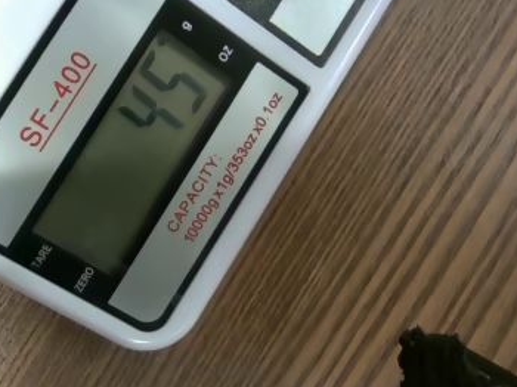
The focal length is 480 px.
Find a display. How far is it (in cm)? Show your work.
Pixel: (92, 222)
Opposite edges: (74, 254), (198, 57)
Span in the image = sqrt((198 - 74)**2 + (254 - 57)**2) = 233 px
Physical span ~ 5.1 cm
Depth = focal length * physical span / span in the image = 480 * 5.1 / 233 = 10.5 cm
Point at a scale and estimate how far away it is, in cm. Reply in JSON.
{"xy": [62, 110], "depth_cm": 10.1}
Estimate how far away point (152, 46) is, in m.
0.104
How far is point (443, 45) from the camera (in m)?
0.133
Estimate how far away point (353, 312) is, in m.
0.132
